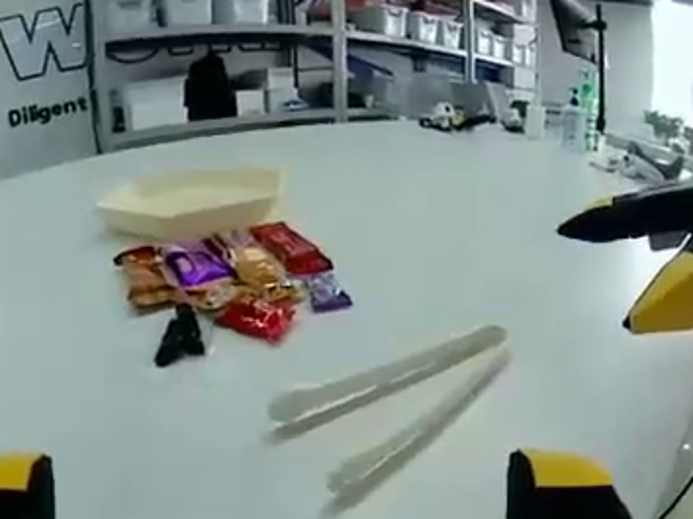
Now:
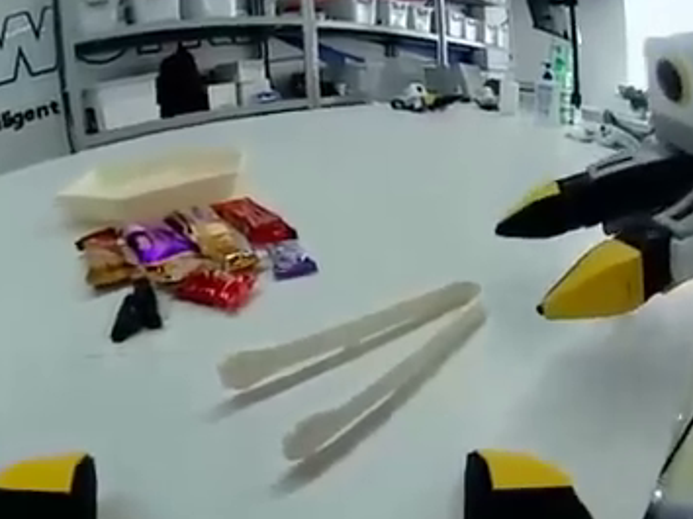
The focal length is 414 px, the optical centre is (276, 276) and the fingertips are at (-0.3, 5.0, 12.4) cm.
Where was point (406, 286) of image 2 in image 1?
[437, 329]
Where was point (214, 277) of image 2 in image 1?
[254, 306]
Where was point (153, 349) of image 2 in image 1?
[196, 376]
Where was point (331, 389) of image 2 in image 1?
[370, 428]
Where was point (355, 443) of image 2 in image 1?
[390, 477]
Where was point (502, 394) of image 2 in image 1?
[523, 431]
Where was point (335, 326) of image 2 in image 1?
[375, 367]
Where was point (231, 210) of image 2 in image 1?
[269, 235]
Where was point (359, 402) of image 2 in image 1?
[397, 439]
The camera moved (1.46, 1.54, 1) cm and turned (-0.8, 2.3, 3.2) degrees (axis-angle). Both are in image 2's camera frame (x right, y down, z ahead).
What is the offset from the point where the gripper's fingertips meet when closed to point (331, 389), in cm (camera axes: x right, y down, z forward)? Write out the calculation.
Same point in image 1: (370, 428)
Lens distortion: too large to triangulate
Depth by eye ≈ 16.6 cm
Right of the camera ≈ 2.3 cm
Down from the camera ≈ 4.7 cm
Offset = (right, down, depth) - fingertips = (2.3, 4.7, 16.6) - (-0.3, 5.0, 12.4) = (2.6, -0.3, 4.2) cm
If I closed now, would that point be between the fingertips? no
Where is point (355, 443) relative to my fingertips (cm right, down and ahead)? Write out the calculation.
Same point in image 1: (390, 477)
Lens distortion: too large to triangulate
Depth by eye ≈ 13.9 cm
Right of the camera ≈ 2.8 cm
Down from the camera ≈ 6.0 cm
Offset = (right, down, depth) - fingertips = (2.8, 6.0, 13.9) - (-0.3, 5.0, 12.4) = (3.1, 1.0, 1.5) cm
If I closed now, would that point be between the fingertips? maybe
